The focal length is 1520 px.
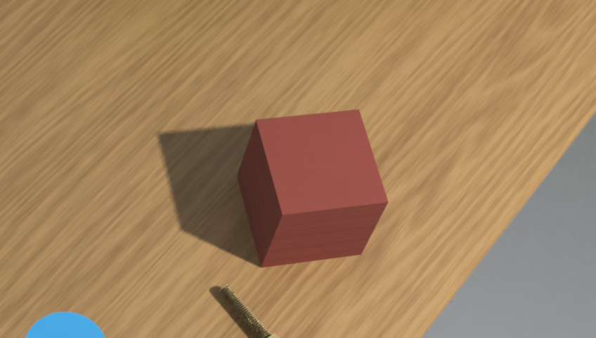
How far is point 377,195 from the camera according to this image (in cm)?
71.9

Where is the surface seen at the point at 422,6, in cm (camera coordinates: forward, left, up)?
(85.6, -7.0, 9.1)

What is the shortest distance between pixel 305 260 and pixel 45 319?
224mm

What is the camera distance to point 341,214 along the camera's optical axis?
0.72m

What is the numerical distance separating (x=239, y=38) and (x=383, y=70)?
81 mm

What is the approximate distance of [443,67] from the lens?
2.745 feet

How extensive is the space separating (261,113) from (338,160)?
8.4 centimetres

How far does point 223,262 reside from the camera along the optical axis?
74.4 centimetres

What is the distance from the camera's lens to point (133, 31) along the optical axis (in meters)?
0.81

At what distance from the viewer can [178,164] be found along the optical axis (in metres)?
0.77

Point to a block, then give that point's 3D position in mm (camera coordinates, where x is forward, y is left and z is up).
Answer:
[311,187], at (714, -6, -9)

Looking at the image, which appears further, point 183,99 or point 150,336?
point 183,99

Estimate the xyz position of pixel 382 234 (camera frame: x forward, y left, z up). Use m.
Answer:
(0.772, -0.043, -0.033)

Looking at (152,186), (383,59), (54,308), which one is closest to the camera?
(54,308)

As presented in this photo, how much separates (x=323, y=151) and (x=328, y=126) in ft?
0.05

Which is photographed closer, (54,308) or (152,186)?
(54,308)

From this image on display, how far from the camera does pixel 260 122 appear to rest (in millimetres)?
727

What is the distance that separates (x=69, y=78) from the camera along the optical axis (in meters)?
0.78
